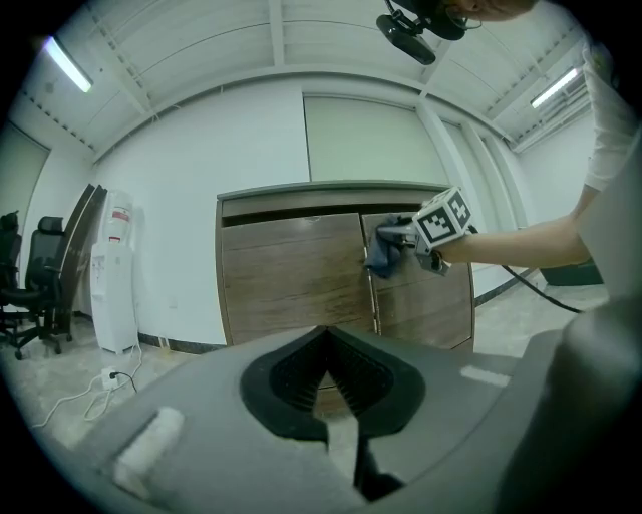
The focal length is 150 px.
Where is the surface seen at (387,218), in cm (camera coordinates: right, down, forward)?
(16.0, -8.2, 33.8)

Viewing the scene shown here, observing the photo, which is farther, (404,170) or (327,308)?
(404,170)

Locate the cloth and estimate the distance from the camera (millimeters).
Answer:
(383, 255), 337 millimeters

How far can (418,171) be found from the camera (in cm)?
121.2

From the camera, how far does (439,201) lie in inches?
7.61

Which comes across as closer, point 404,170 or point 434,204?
point 434,204

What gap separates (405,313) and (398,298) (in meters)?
0.048

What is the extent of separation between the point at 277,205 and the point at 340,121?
1.506m

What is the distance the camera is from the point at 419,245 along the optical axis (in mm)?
258

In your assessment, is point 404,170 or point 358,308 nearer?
point 358,308

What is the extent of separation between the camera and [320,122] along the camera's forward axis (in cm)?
121.2

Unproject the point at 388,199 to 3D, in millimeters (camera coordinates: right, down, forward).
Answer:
(188, -147, 383)

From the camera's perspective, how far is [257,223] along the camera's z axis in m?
0.347

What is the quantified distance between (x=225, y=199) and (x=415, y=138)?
1955 millimetres

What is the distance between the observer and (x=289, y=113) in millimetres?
1012

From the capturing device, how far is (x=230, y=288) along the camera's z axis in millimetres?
321

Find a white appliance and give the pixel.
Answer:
(112, 281)

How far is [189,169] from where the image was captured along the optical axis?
880 millimetres

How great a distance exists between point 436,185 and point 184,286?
1.408 m
